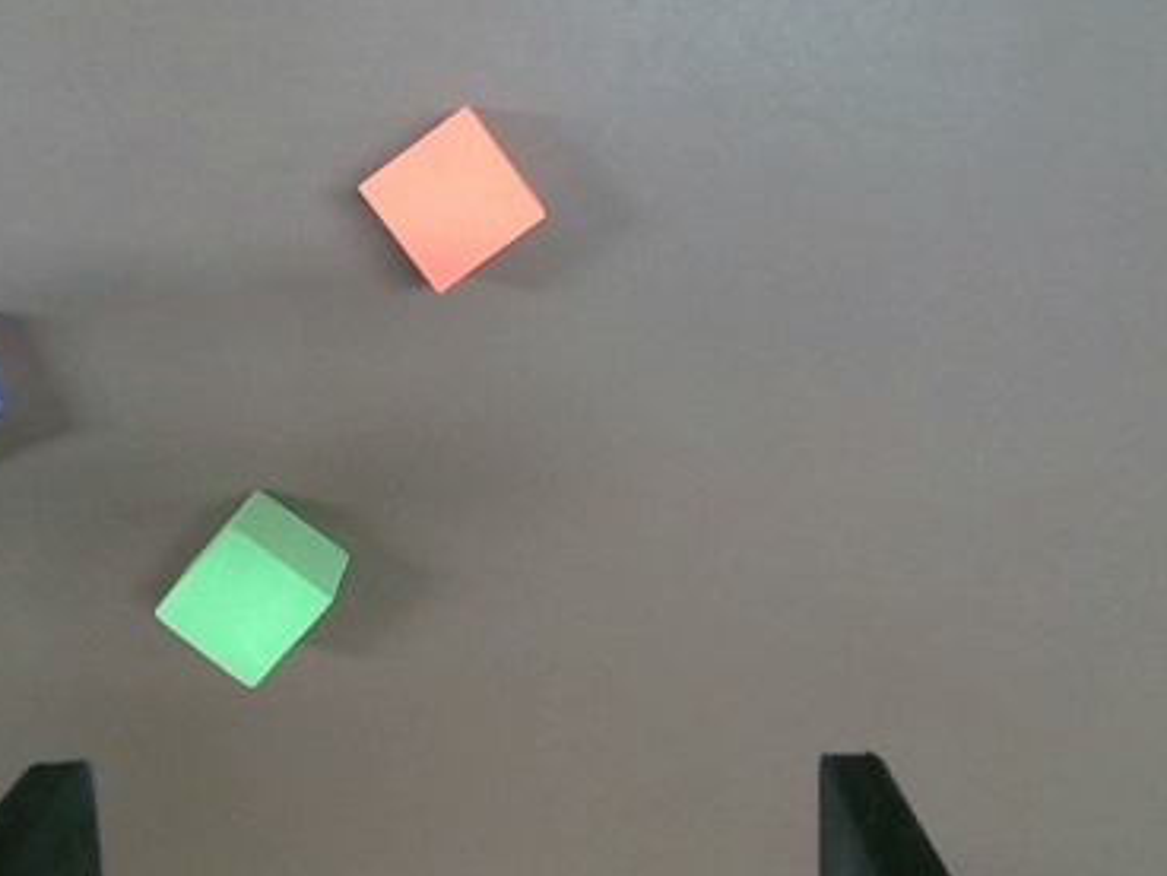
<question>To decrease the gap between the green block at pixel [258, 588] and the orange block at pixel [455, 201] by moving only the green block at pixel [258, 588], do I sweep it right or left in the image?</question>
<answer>Right</answer>
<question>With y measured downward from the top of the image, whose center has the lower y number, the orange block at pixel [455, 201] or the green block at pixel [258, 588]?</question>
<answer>The orange block</answer>
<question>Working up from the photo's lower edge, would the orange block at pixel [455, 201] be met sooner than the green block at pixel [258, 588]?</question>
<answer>No</answer>
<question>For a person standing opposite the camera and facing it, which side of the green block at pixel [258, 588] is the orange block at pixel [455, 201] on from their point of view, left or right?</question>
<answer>Left</answer>
